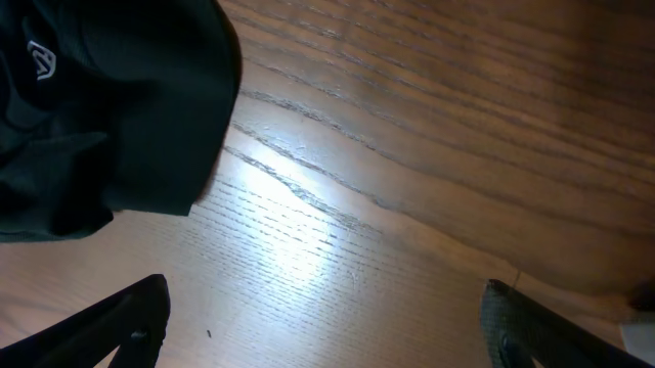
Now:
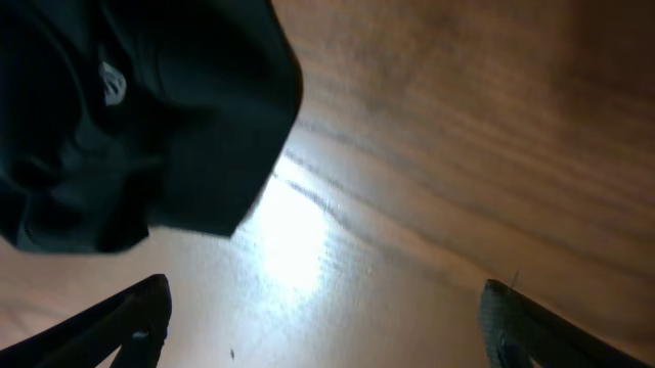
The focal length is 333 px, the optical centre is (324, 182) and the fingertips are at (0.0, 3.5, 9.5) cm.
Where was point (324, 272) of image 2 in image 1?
[298, 249]
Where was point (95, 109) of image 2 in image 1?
[24, 85]
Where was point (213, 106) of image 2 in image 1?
[153, 80]
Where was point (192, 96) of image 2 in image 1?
[127, 69]
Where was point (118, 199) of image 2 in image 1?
[70, 182]
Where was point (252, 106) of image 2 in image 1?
[191, 78]
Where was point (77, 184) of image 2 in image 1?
[23, 166]
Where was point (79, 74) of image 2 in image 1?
[4, 49]
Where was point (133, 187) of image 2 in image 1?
[83, 167]
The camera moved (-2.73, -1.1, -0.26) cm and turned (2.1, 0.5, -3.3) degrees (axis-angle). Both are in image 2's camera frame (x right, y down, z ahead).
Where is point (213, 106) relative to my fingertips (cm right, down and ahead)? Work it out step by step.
In image 1: (153, 80)
Lens distortion: small
With the camera's turn undone = (153, 80) rotated by (-2.1, -0.5, 3.3) degrees = (157, 83)
Shift in x = 157 − 213 = -56 px
Pixels from centre = 157 − 324 = -167 px
Depth = (focal length × move right − pixels from centre × move ahead) ÷ shift = (333 × (-2.73) − (-167) × (-0.26)) ÷ (-56) = (-909.09 − 43.42) ÷ (-56) = -952.51 ÷ (-56) = 17.0 cm
Right of the camera = (x − centre x) × depth ÷ focal length = (213 − 324) × 17.0 ÷ 333 = -5.7 cm
Down from the camera = (y − centre y) × depth ÷ focal length = (106 − 182) × 17.0 ÷ 333 = -3.9 cm
From the fingertips = (right, down, depth) − fingertips = (-5.7, -3.9, 17.0) − (0.0, 3.5, 9.5) = (-5.7, -7.4, 7.5) cm
Between the fingers? no
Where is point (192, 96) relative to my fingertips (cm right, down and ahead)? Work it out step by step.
In image 1: (127, 69)
Lens distortion: small
With the camera's turn undone = (127, 69) rotated by (-2.1, -0.5, 3.3) degrees = (132, 71)
Shift in x = 132 − 192 = -60 px
Pixels from centre = 132 − 324 = -192 px
Depth = (focal length × move right − pixels from centre × move ahead) ÷ shift = (333 × (-2.73) − (-192) × (-0.26)) ÷ (-60) = (-909.09 − 49.92) ÷ (-60) = -959.01 ÷ (-60) = 16.0 cm
Right of the camera = (x − centre x) × depth ÷ focal length = (192 − 324) × 16.0 ÷ 333 = -6.3 cm
Down from the camera = (y − centre y) × depth ÷ focal length = (96 − 182) × 16.0 ÷ 333 = -4.1 cm
From the fingertips = (right, down, depth) − fingertips = (-6.3, -4.1, 16.0) − (0.0, 3.5, 9.5) = (-6.3, -7.6, 6.5) cm
Between the fingers? no
